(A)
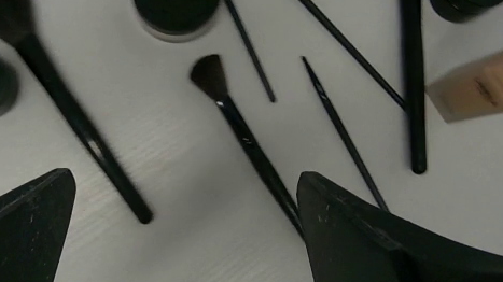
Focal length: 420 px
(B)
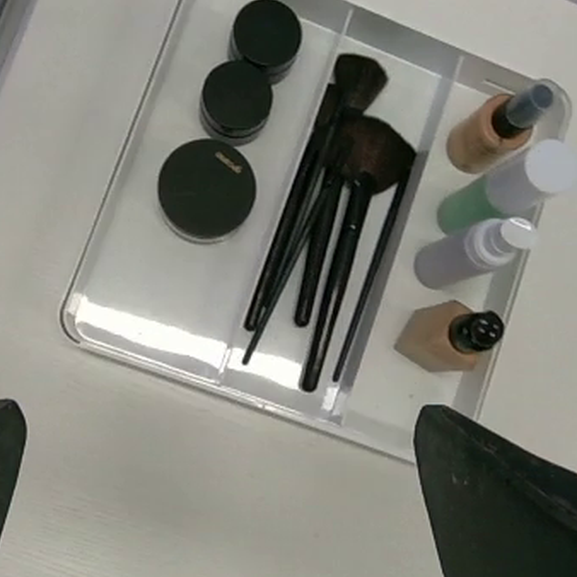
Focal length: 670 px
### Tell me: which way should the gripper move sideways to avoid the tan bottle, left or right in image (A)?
left

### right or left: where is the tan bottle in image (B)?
right

